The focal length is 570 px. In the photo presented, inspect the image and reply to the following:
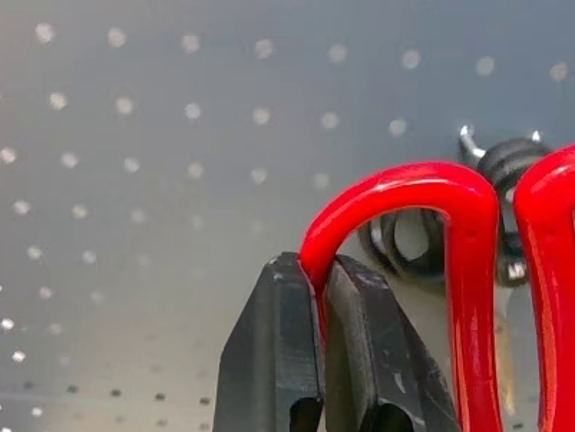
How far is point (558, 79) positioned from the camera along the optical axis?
0.191 m

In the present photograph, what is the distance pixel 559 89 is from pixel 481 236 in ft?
0.360

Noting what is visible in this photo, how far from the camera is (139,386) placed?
0.301 metres

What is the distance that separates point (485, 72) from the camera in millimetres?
191

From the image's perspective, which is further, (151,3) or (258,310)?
(151,3)

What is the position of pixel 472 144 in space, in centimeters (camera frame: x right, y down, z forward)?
(6.5, -2.5, 20.3)

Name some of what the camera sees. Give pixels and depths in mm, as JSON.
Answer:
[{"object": "hook", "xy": [473, 144], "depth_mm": 204}]

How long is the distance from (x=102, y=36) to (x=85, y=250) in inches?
3.81

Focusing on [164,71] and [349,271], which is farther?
[164,71]

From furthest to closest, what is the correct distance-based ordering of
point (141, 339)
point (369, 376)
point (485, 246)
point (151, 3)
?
point (141, 339) → point (151, 3) → point (485, 246) → point (369, 376)

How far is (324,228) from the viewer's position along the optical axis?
0.113 m

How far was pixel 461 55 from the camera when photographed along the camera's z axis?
7.41 inches

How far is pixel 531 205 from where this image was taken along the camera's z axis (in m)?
0.100

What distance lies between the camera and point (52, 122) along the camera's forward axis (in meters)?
0.210

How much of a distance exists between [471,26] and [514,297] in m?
0.121

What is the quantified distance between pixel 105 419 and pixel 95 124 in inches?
7.55

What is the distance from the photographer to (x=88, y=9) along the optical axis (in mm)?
185

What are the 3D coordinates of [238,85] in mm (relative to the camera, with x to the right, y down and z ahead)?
(-17, -45, 198)
